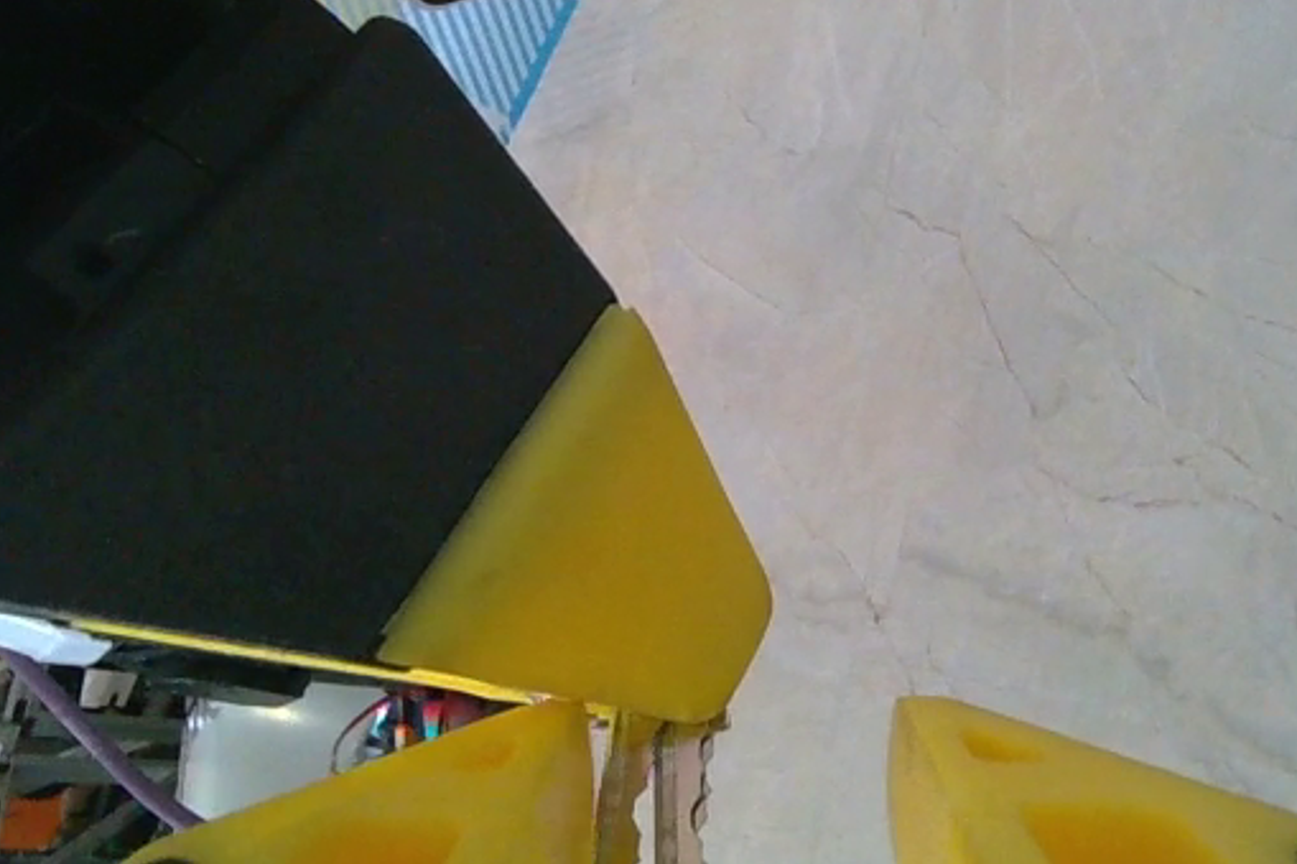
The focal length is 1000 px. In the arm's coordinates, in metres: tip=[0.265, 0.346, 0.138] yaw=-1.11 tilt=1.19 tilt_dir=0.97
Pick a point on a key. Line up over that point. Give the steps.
Key: pixel (676, 839)
Where the gripper would land: (738, 750)
Gap right in the picture ≈ -0.009 m
Gap up in the picture ≈ -0.007 m
Picture right, in the arm's axes = (cos(yaw), sin(yaw)) = (cos(-1.11), sin(-1.11)) = (0.445, -0.896)
Picture up, in the arm's axes = (-sin(yaw), cos(yaw)) = (0.896, 0.445)
Move = gap right × picture right + gap up × picture up = -0.009 × (0.445, -0.896) + (-0.007) × (0.896, 0.445) = (-0.010, 0.005) m
Target = tip + move = (0.265, 0.346) + (-0.010, 0.005) = (0.255, 0.351) m
Length of the move = √((-0.010)² + 0.005²) = 0.011 m
Lined up before the move (within 0.02 m)? 0.011 < 0.02, so yes
